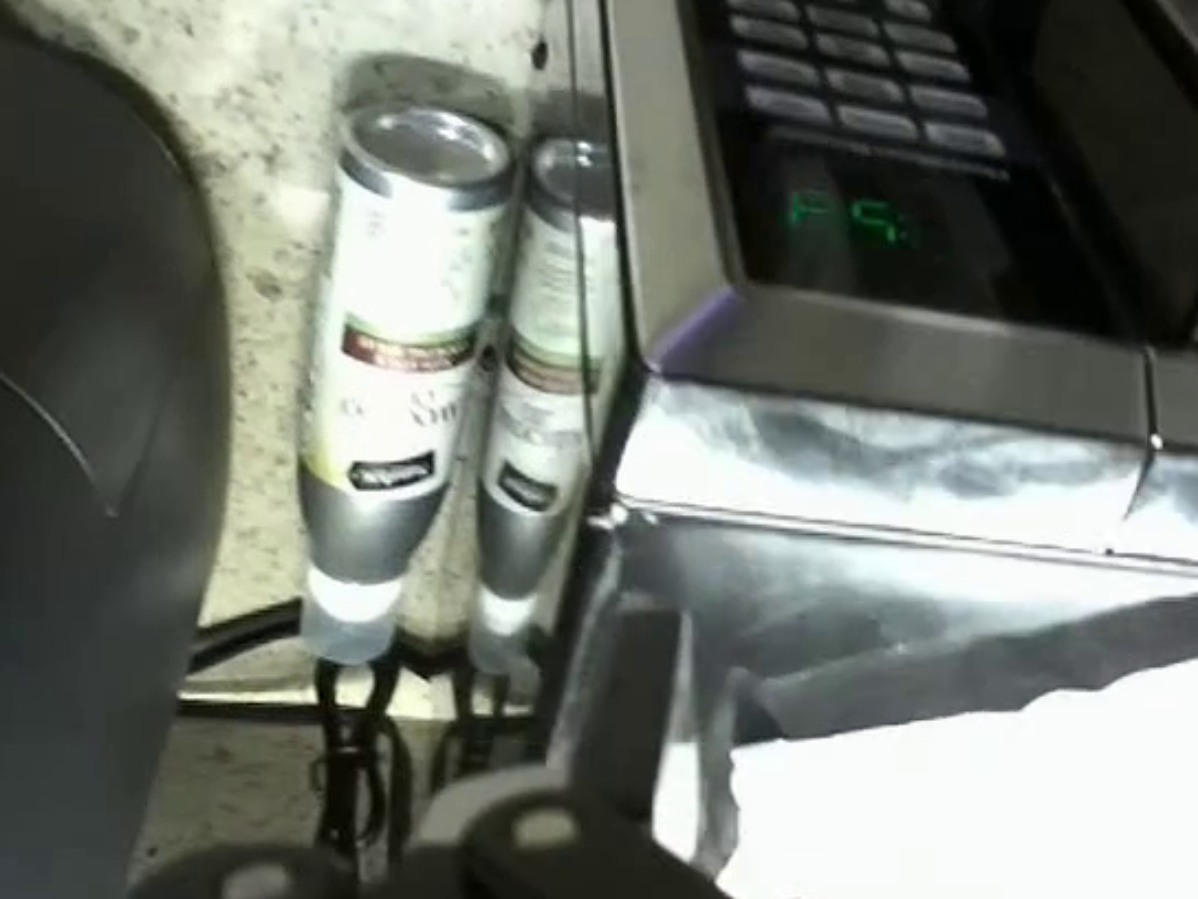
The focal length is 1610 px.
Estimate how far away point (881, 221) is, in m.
0.299
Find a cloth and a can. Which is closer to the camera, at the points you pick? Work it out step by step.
Cloth: pixel (1117, 800), depth ≈ 33.4 cm
Can: pixel (388, 360), depth ≈ 51.1 cm
Compare the depths: 33.4 < 51.1
Answer: cloth
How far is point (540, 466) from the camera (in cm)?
52.7
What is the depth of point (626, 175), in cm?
29.3
